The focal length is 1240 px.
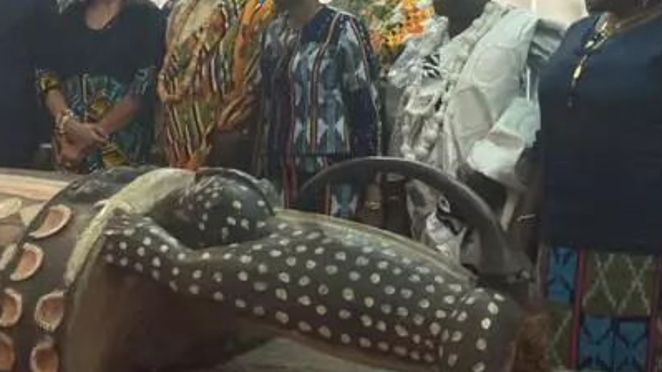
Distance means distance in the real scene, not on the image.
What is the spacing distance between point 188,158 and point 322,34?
1.99 feet

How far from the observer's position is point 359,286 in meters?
2.29

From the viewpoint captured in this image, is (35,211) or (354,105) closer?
(35,211)

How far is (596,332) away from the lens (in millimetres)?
2777

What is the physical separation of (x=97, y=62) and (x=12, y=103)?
1.06ft

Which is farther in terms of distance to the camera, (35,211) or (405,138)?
(405,138)

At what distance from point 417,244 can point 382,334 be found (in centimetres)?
26

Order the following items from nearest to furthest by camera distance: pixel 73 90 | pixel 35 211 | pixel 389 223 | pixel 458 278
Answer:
pixel 458 278 < pixel 35 211 < pixel 389 223 < pixel 73 90

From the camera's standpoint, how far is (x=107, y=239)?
254 cm

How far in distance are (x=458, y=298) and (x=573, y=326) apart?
0.67 meters

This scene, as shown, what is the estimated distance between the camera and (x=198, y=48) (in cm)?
373

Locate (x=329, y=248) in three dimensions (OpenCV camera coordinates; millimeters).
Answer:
(-2, 118, 2349)

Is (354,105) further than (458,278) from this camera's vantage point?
Yes

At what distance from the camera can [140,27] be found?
387cm

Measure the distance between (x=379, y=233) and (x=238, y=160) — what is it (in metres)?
1.24

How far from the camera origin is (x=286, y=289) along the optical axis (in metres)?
2.34

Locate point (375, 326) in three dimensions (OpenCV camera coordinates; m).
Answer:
(0.08, 0.26, 2.27)

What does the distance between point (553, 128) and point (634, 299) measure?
44cm

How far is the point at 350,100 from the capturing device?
3.33 metres

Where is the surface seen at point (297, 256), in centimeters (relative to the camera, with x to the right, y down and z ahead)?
(-6, 13, 236)

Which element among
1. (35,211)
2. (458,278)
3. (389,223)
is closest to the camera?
(458,278)

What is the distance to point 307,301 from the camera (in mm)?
2317

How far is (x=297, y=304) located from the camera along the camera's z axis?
232cm
